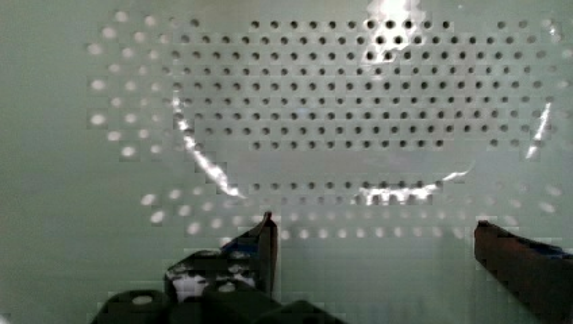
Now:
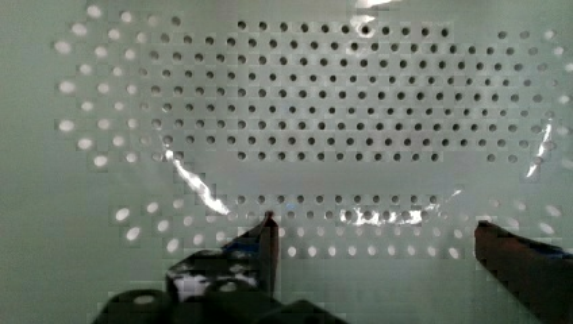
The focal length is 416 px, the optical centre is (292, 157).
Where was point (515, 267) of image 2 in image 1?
on the gripper
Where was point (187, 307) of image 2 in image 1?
on the gripper
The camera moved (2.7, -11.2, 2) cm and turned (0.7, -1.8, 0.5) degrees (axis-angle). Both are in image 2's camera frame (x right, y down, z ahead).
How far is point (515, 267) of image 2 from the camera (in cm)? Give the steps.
Same point in image 1: it moves with the camera, so can't triangulate
Estimated depth ≈ 14.2 cm
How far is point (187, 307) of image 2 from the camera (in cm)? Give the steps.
Same point in image 1: it moves with the camera, so can't triangulate
Estimated depth ≈ 10.1 cm
